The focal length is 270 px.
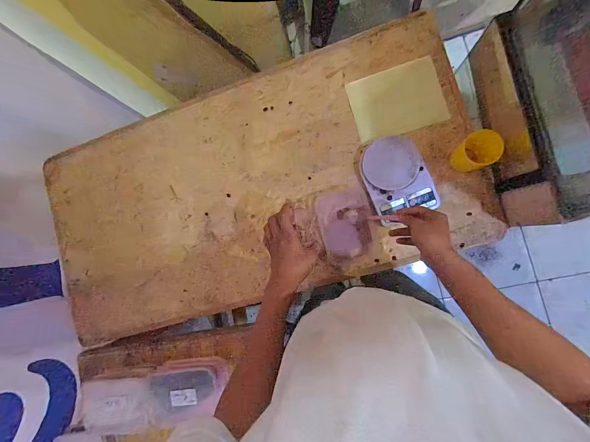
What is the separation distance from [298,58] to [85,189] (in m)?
0.73

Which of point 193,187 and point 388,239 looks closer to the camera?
point 388,239

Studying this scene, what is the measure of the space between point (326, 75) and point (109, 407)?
3.302 ft

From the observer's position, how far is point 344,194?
654 millimetres

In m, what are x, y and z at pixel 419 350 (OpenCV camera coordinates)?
(0.123, 0.127, 0.269)

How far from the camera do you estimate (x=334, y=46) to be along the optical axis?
72.3 centimetres

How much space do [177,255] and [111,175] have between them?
314mm

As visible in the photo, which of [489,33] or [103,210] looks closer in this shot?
[489,33]

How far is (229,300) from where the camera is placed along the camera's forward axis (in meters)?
0.72

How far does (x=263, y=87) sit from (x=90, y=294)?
2.628 feet

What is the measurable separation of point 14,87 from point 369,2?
1637 millimetres

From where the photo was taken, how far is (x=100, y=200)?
807 mm

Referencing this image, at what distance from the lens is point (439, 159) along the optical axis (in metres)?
0.63

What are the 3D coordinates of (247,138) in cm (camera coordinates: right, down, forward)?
(-12.8, -22.2, 73.4)

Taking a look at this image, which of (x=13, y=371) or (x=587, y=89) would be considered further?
(x=13, y=371)

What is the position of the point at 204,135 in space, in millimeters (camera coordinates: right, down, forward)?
(-253, -239, 757)

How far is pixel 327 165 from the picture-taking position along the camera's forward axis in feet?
2.29

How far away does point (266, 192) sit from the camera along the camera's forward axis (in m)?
0.72

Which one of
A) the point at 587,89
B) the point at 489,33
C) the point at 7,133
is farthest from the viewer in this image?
the point at 7,133

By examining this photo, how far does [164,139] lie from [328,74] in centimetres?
48.7

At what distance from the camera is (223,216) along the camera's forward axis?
28.81 inches

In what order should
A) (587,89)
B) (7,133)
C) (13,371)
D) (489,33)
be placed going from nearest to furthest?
(587,89), (489,33), (13,371), (7,133)

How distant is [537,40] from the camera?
48.6 centimetres
